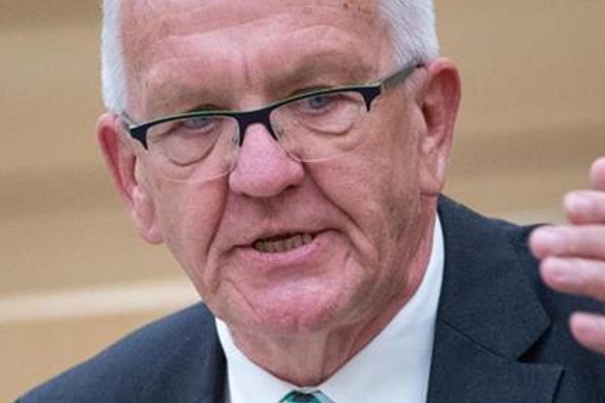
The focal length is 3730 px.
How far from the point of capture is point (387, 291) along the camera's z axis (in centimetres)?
531

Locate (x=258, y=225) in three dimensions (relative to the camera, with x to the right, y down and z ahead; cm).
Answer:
(-6, 3, 506)

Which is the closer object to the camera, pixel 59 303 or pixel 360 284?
pixel 360 284

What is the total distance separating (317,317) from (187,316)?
3.55 feet

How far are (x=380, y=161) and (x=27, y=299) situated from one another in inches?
174

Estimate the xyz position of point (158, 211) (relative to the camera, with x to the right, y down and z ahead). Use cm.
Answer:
(-21, 1, 544)

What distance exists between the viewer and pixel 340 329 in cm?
547

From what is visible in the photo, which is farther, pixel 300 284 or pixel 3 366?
pixel 3 366

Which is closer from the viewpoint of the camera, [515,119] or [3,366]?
[3,366]

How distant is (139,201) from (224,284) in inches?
20.4

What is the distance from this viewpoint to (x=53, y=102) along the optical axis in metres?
12.5

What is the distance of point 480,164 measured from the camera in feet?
37.9

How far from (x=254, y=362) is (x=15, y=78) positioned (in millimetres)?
7042

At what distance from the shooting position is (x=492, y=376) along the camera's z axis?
531 cm

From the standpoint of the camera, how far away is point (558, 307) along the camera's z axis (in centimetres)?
544

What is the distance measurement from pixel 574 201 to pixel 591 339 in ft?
0.52

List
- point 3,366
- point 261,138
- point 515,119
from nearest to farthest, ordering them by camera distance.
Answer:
point 261,138 < point 3,366 < point 515,119

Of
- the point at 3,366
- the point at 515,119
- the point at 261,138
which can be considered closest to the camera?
the point at 261,138

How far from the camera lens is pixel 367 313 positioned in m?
5.30

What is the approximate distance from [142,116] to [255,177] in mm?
415

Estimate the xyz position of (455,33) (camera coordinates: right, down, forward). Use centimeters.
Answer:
(48, -53, 1177)

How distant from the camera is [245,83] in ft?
16.7

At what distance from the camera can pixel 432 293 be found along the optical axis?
5557 millimetres
